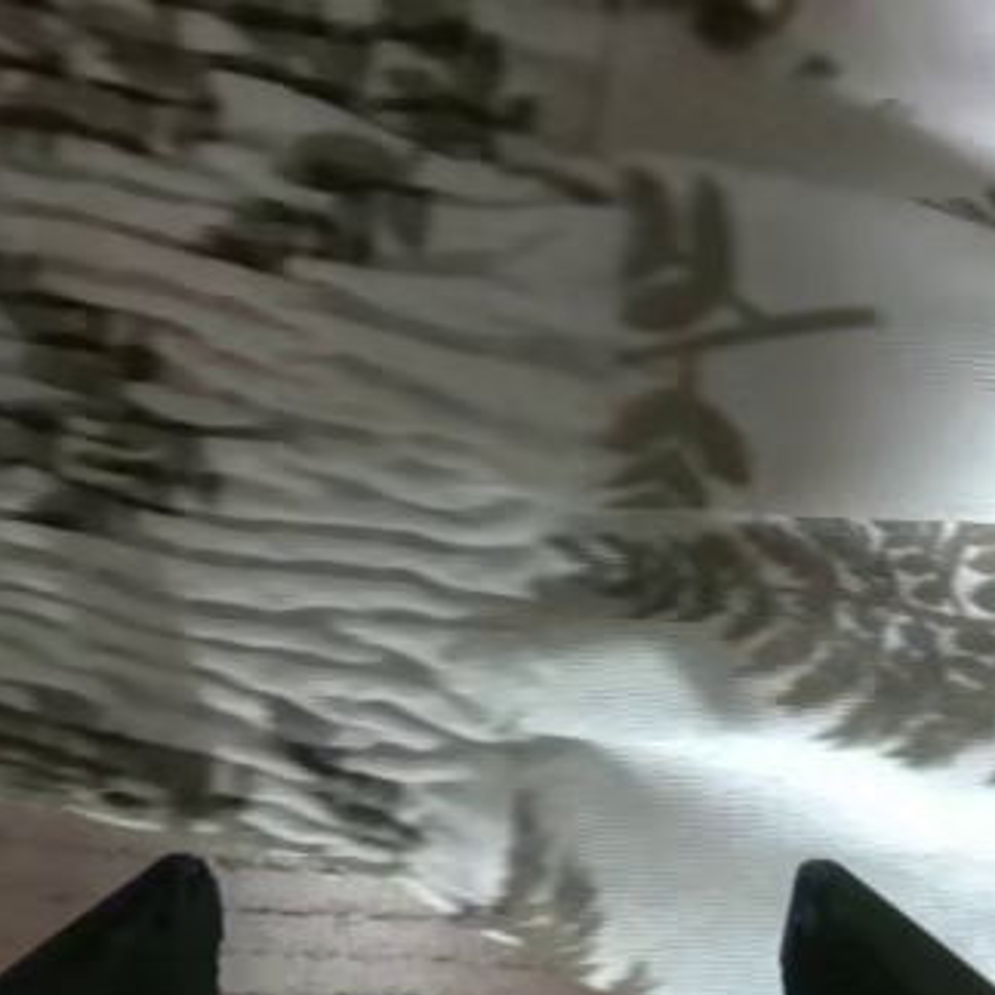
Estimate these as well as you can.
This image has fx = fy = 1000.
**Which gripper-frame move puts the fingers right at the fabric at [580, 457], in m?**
0.011 m to the right; 0.033 m up; 0.035 m forward

